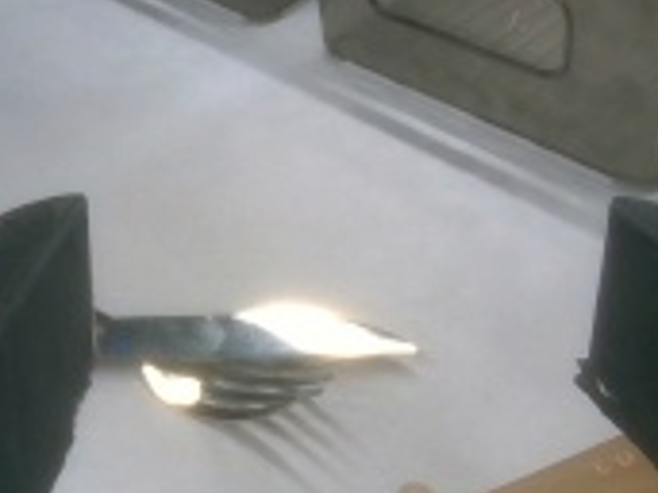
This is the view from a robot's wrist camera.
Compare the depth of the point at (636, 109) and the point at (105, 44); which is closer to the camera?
point at (636, 109)

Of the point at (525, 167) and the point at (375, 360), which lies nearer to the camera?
point at (375, 360)

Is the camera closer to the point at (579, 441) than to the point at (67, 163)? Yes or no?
yes

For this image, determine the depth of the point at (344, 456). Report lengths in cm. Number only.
21.7

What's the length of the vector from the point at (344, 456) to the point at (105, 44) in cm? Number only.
24.1

